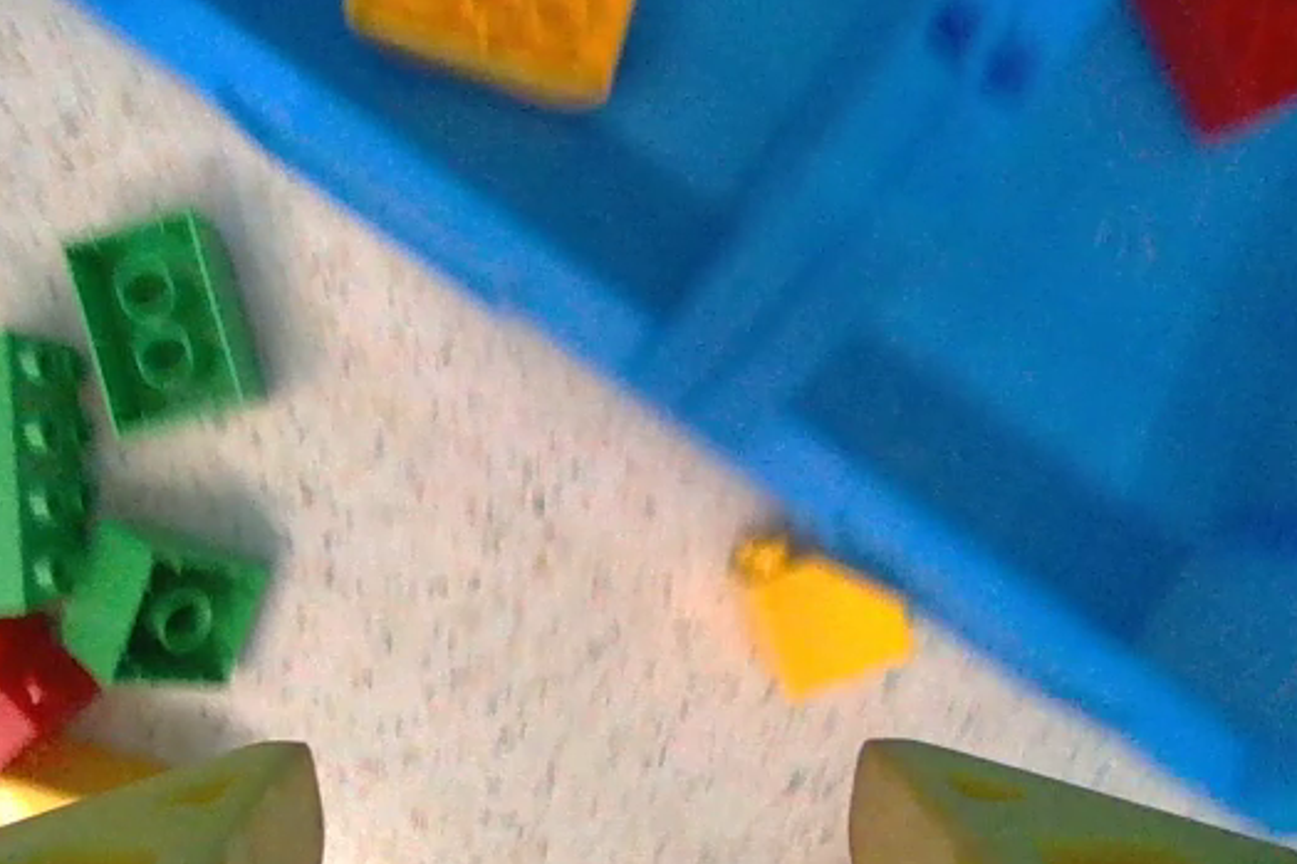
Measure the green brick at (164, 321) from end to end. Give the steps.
Actual size: about 4.5 cm
Edges: (138, 225), (190, 411)
Size in pixels = sqrt((190 - 138)^2 + (411 - 225)^2) = 193 px
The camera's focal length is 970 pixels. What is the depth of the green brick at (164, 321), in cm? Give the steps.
Depth = focal length * actual size / size in pixels = 970 * 4.5 / 193 = 22.6 cm
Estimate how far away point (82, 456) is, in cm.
24.1
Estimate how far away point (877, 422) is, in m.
0.250
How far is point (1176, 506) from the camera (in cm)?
25.3
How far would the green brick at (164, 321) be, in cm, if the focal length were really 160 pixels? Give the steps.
Depth = focal length * actual size / size in pixels = 160 * 4.5 / 193 = 3.7 cm
